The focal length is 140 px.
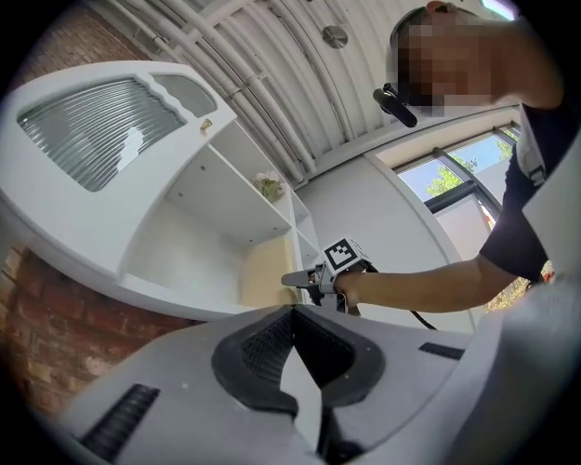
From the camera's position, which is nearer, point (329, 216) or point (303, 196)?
point (329, 216)

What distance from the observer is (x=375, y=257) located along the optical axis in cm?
97.5

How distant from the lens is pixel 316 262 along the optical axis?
785 millimetres

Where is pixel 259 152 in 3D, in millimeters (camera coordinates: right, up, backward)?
(-155, 405, -642)

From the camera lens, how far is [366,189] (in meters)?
1.313

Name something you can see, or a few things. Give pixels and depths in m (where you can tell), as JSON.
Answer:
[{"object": "glass-fronted cabinet door", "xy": [98, 125]}, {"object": "book", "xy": [268, 274], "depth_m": 0.414}]

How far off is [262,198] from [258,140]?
1.128 meters

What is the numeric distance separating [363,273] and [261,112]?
1.536 m

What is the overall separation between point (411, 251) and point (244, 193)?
3.768ft

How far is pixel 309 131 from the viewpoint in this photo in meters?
1.537

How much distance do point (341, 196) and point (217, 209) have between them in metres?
1.312

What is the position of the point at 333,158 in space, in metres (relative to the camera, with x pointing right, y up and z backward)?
(0.543, 0.946, -1.625)

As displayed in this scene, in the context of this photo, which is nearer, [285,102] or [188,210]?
[188,210]

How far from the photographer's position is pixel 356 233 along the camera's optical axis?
1.151m

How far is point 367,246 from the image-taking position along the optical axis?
3.430 ft

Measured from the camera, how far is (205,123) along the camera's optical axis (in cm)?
25.4

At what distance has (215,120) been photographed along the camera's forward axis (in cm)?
32.7
